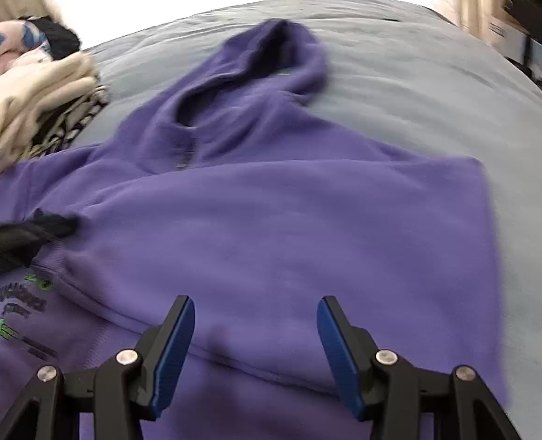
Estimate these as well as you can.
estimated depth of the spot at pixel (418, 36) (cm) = 43.5
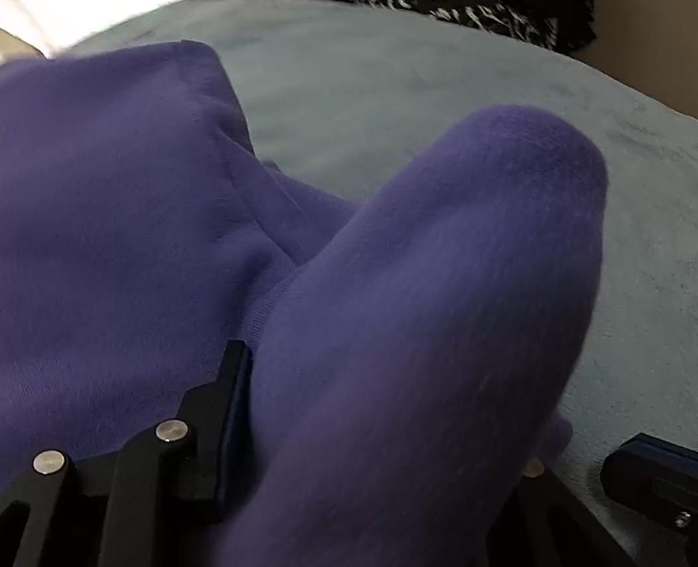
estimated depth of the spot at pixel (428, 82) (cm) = 31.5
